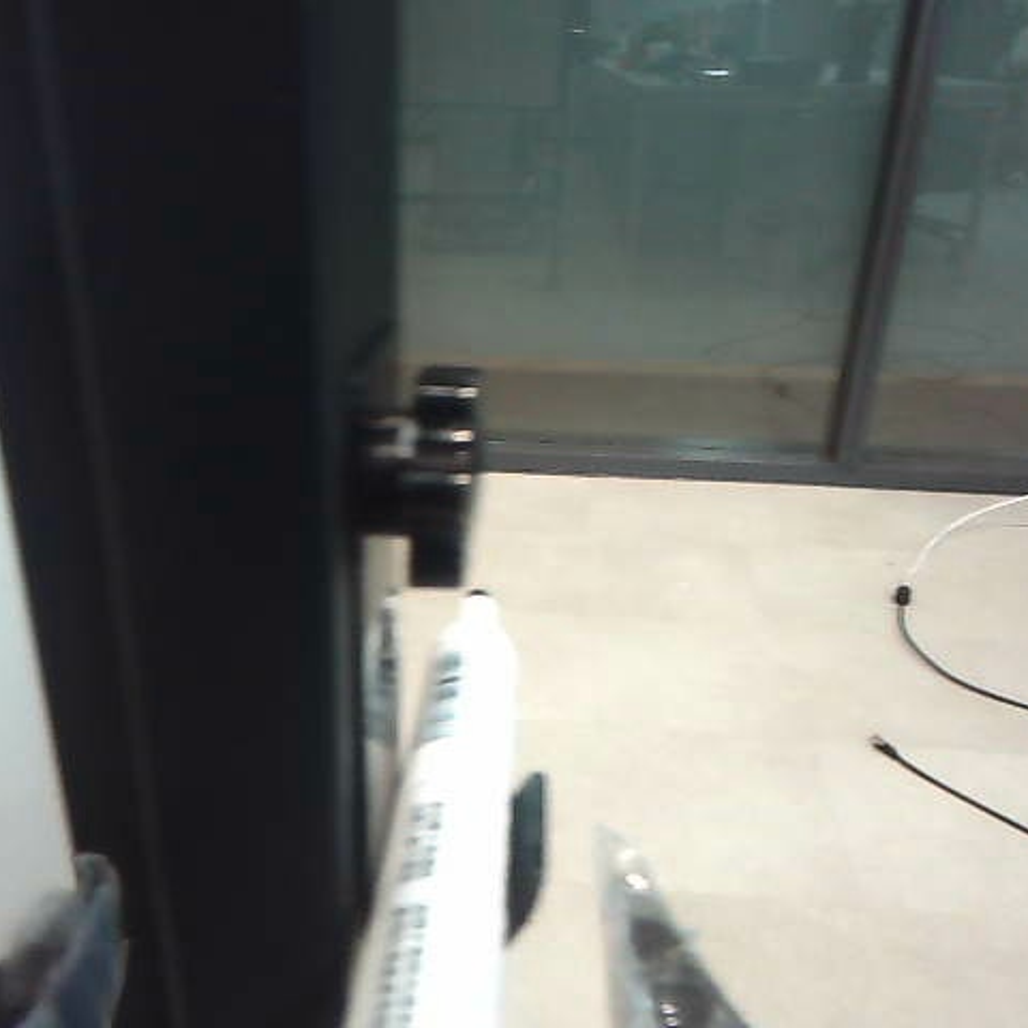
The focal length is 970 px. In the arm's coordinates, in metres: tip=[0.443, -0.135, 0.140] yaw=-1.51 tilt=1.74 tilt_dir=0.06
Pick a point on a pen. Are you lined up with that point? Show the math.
Pen: pixel (448, 804)
Where the gripper would land, going straight down: (358, 889)
Error right in the picture ≈ 0.008 m
Error up in the picture ≈ 0.020 m
Picture right, in the arm's axes = (cos(yaw), sin(yaw)) = (cos(-1.51), sin(-1.51)) = (0.061, -0.998)
Picture up, in the arm's axes = (-sin(yaw), cos(yaw)) = (0.998, 0.061)
Move = error right × picture right + error up × picture up = 0.008 × (0.061, -0.998) + 0.020 × (0.998, 0.061) = (0.020, -0.007) m
Goal = tip + move = (0.443, -0.135) + (0.020, -0.007) = (0.463, -0.142) m
Distance to move = √(0.020² + (-0.007)²) = 0.021 m
Lined up (within 0.02 m)? 0.021 ≥ 0.02, so no
